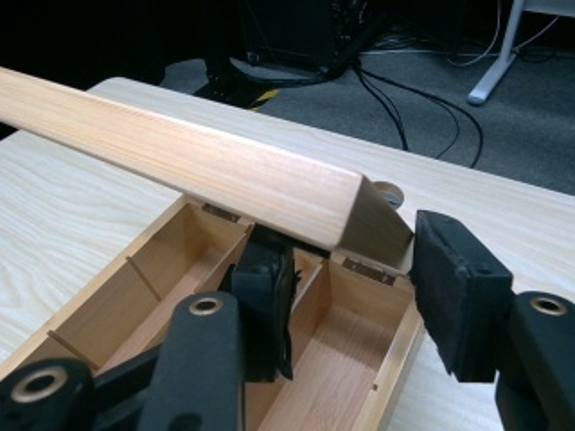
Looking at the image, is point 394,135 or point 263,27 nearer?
point 394,135

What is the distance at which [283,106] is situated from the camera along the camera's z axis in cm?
168.1

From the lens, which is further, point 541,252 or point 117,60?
point 117,60

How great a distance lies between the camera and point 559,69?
5.260 feet

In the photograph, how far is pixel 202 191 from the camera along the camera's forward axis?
8.1cm

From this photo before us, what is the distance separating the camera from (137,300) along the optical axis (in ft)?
1.099

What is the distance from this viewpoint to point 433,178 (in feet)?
1.402

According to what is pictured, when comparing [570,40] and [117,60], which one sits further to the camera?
[570,40]

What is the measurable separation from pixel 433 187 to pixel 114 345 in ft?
1.126

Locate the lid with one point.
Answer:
[166, 153]

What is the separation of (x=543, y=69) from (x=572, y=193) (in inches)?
30.95

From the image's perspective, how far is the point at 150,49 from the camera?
162.0 centimetres

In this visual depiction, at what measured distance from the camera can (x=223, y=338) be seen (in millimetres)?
61

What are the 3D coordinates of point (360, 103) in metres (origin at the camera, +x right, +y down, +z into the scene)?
(0.309, -0.473, 1.622)

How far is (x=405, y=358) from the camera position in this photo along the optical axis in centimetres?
22.4

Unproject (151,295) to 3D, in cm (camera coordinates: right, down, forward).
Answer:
(-11.5, 6.9, 34.7)

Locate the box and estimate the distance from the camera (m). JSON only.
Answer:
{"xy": [390, 378], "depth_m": 0.219}

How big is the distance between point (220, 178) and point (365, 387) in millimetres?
259

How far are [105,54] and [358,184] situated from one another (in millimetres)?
1680
